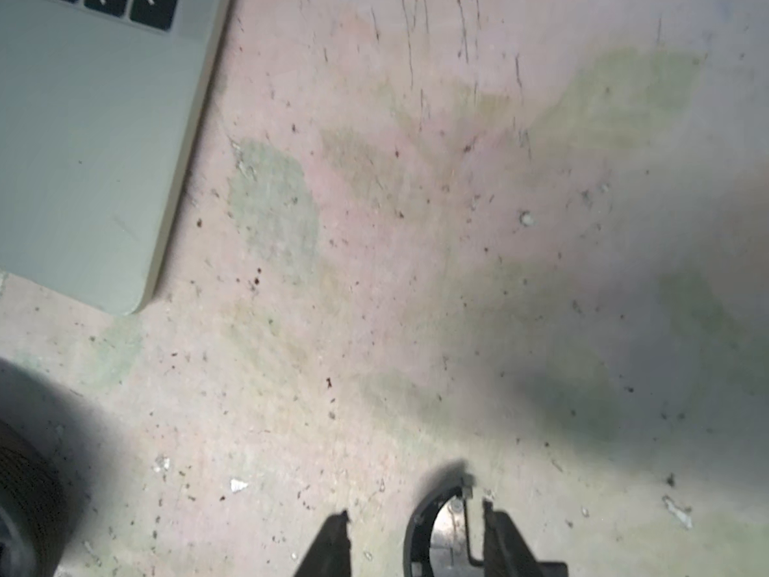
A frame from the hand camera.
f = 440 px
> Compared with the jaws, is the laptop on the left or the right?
Left
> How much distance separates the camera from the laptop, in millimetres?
165 mm
